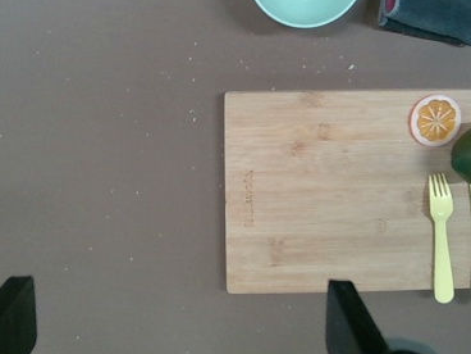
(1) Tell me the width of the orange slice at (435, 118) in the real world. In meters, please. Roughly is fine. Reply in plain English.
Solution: To fit around the orange slice at (435, 118), the fingers should spread 0.06 m.
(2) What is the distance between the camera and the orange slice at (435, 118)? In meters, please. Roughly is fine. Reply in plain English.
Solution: The orange slice at (435, 118) is at a depth of 0.54 m.
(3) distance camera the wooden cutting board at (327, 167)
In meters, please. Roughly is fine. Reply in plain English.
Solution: In this image, the depth of the wooden cutting board at (327, 167) is roughly 0.55 m.
